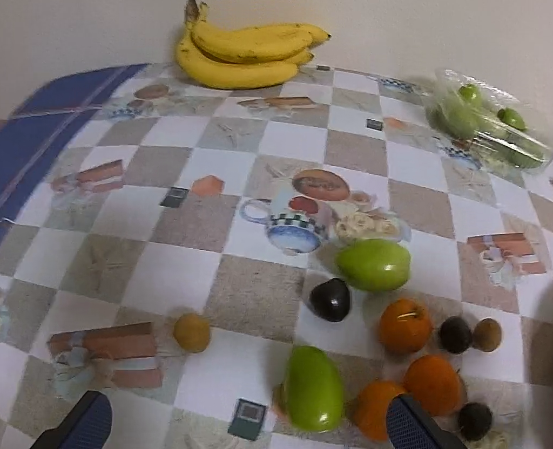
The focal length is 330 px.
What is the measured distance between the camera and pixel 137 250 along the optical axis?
0.256m

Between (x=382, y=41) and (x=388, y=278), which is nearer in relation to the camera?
(x=388, y=278)

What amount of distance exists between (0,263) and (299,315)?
0.962ft

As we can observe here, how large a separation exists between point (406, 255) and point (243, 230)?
0.128 meters

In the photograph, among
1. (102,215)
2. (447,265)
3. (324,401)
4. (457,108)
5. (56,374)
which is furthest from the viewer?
(457,108)

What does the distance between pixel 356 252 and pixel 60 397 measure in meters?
0.235

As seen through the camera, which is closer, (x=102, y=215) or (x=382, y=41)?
(x=102, y=215)

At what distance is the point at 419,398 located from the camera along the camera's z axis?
163mm

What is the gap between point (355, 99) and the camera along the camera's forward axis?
414 mm

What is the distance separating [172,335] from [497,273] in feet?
0.913

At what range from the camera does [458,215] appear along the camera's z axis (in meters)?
0.289

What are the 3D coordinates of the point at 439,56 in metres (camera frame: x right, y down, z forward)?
(0.251, -0.272, 0.425)

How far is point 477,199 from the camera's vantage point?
30.6cm

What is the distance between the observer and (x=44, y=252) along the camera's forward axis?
0.255 meters

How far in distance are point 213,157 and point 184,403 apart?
0.230 m

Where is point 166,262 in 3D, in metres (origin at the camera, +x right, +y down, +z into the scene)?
(-0.086, 0.028, 0.248)

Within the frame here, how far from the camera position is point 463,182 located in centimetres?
32.0

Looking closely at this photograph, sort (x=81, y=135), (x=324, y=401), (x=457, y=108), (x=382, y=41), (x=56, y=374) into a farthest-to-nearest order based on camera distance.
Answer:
(x=382, y=41), (x=81, y=135), (x=457, y=108), (x=56, y=374), (x=324, y=401)

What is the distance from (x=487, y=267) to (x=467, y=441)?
0.151 metres

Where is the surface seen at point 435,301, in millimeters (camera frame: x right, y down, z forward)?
(125, 54, 233)

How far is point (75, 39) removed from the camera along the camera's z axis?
1.565 feet

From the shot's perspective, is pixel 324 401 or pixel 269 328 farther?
pixel 269 328

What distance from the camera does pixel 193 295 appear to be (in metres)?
0.231
